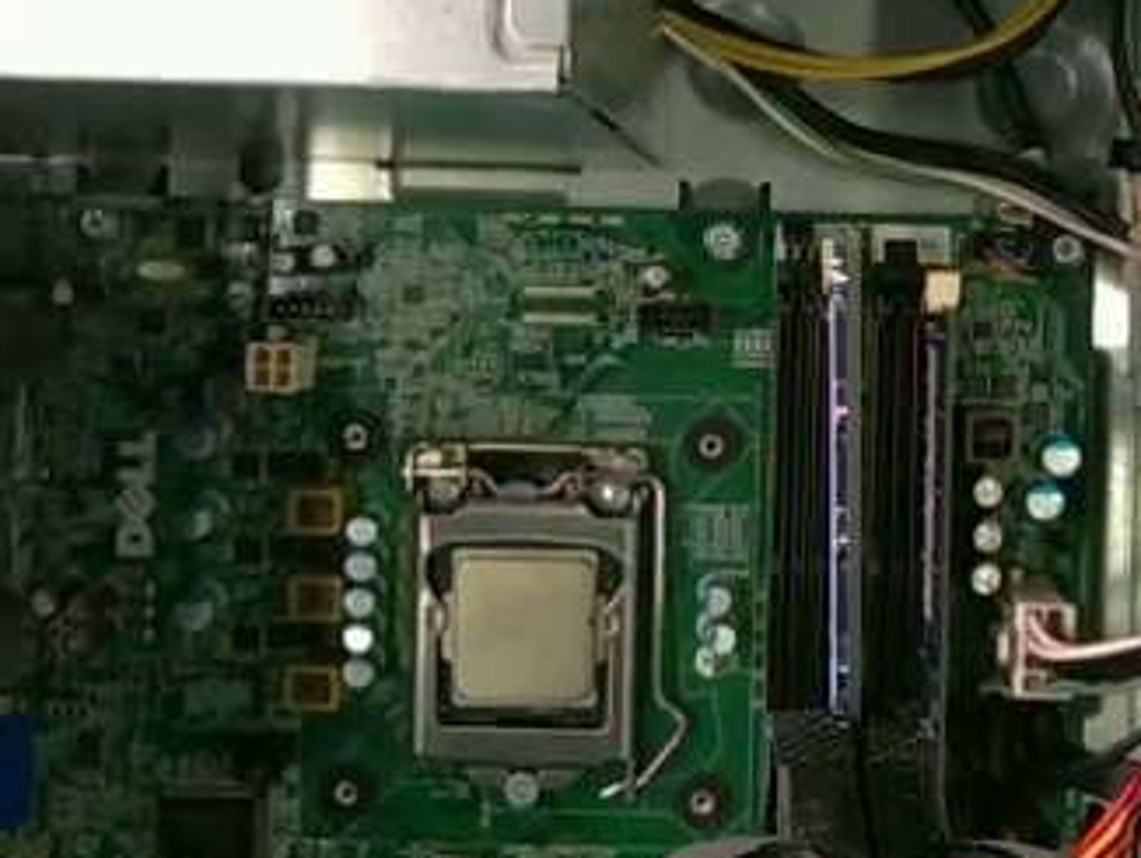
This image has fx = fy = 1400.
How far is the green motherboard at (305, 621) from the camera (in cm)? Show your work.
Physical span ≈ 15.6 cm
Edges: (15, 621), (764, 621)
Span in the image = 764 - 15 = 749 px
Distance from the camera = focal length · physical span / span in the image = 1400 · 15.6 / 749 = 29.2 cm
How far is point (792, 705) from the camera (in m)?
0.285
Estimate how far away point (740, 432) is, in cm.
29.0
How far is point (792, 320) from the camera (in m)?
0.285
